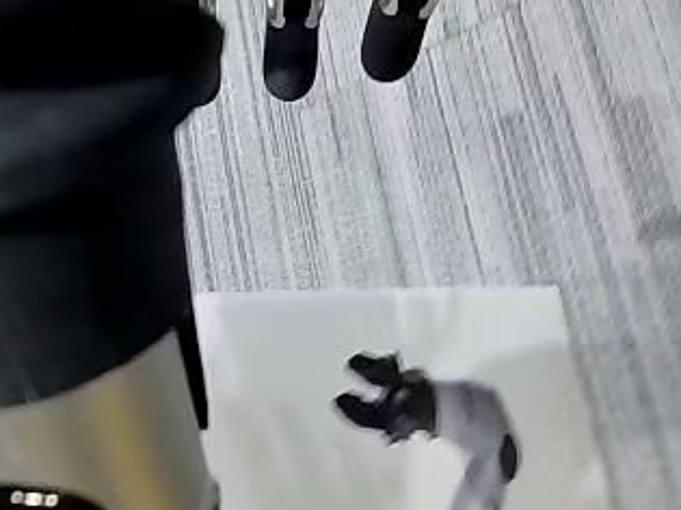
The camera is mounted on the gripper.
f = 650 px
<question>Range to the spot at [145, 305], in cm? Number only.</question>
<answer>6.6</answer>
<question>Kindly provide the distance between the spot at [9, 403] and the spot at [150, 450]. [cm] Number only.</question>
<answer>1.7</answer>
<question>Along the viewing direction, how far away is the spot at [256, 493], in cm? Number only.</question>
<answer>29.1</answer>
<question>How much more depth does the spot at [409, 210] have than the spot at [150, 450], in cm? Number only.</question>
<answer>64.4</answer>
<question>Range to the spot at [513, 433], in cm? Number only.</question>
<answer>51.7</answer>
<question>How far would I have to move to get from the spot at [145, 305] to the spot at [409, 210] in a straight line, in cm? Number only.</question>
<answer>65.9</answer>
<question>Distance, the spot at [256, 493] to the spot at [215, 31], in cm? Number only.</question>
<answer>26.0</answer>
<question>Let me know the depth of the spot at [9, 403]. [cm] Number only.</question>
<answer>6.2</answer>
